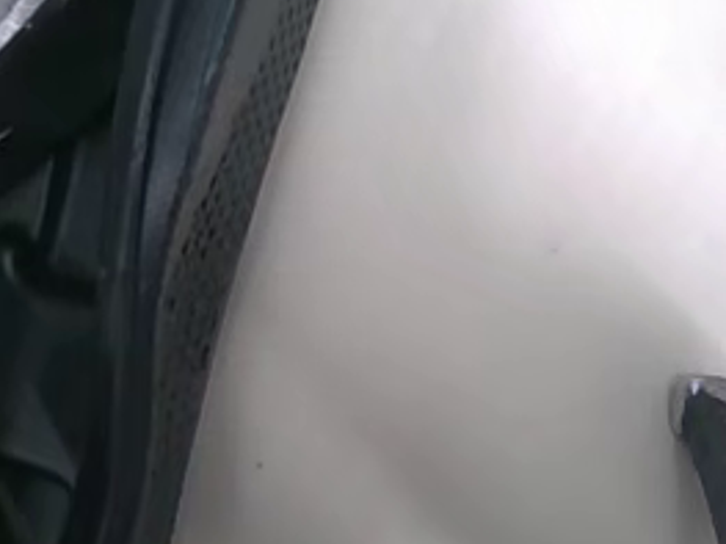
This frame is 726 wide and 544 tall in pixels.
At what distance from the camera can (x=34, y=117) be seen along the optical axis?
0.315 ft

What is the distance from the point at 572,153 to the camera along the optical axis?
0.352 ft

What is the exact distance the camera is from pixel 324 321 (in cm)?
10.8

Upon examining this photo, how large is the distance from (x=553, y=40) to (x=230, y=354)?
0.043m

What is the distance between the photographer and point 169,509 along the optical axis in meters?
0.098

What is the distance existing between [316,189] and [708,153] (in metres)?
0.036

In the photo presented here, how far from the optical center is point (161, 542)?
0.097 m

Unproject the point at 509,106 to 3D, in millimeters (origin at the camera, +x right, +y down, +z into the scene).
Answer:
(13, -16, 108)

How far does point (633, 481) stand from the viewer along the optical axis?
10.3 centimetres

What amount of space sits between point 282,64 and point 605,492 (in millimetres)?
50

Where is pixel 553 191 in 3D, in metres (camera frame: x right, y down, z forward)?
(0.017, -0.007, 0.107)

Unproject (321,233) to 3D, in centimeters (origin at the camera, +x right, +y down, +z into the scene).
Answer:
(-0.5, -0.4, 10.9)

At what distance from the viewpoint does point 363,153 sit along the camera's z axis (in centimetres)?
10.9

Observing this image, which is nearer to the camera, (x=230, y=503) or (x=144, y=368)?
(x=144, y=368)

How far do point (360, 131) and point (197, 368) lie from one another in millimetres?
29

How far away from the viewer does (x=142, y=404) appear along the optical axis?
0.290 feet

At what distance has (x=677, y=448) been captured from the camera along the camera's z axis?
4.08 inches
